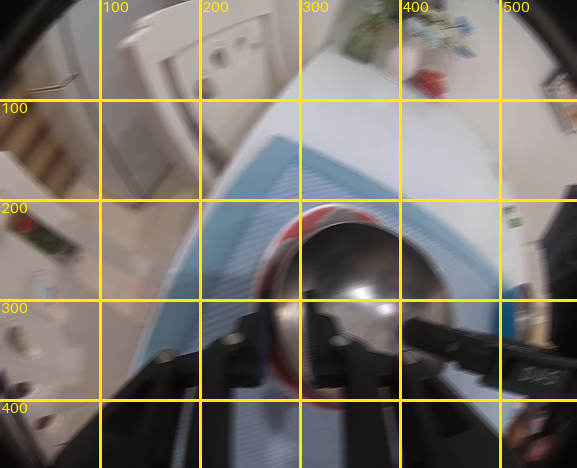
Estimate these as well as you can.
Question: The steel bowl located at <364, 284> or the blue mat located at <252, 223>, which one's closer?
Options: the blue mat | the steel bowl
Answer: the steel bowl

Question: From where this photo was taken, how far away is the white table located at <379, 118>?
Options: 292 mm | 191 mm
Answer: 292 mm

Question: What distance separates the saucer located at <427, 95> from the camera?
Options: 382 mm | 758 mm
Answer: 382 mm

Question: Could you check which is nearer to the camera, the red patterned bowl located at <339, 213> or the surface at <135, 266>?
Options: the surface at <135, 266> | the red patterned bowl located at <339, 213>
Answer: the red patterned bowl located at <339, 213>

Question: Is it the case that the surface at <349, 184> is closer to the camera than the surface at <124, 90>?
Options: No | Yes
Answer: Yes

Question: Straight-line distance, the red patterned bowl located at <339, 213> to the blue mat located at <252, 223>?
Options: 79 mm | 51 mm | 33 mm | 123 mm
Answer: 79 mm

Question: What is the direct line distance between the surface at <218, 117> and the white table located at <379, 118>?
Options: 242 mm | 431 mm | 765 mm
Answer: 242 mm

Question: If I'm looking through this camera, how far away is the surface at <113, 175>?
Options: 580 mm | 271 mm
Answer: 580 mm

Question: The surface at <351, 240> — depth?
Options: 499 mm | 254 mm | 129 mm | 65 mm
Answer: 129 mm

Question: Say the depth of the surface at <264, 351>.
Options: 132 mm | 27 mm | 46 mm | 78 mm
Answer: 78 mm

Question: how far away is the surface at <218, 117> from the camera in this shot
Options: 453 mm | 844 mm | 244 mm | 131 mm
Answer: 244 mm

